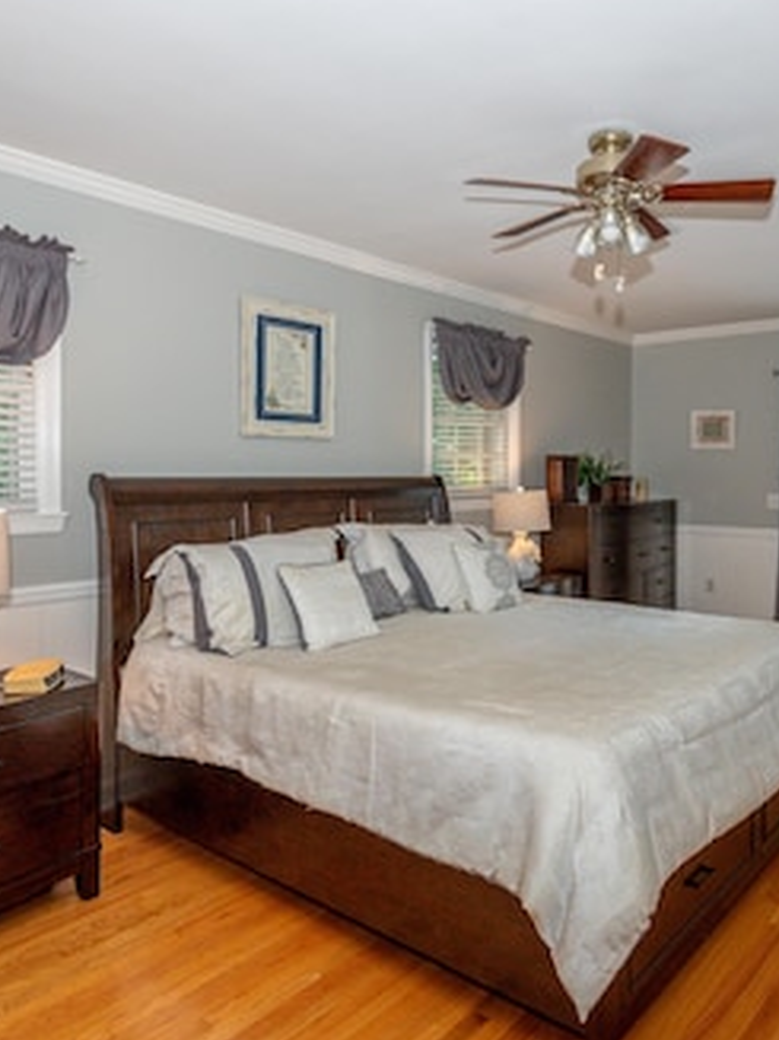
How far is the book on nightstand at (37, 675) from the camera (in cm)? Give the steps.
Edge pixels: (1, 682), (65, 674)
True span: about 19.7 cm
Span in the image = sqrt((65 - 1)^2 + (682 - 674)^2) = 64 px
Focal length: about 840 px
Distance = focal length * true span / span in the image = 840 * 19.7 / 64 = 258.6 cm
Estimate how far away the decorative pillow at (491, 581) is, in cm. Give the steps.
Edge pixels: (469, 541), (488, 612)
True span: about 34.5 cm
Span in the image = sqrt((488 - 469)^2 + (612 - 541)^2) = 73 px
Distance = focal length * true span / span in the image = 840 * 34.5 / 73 = 397.0 cm
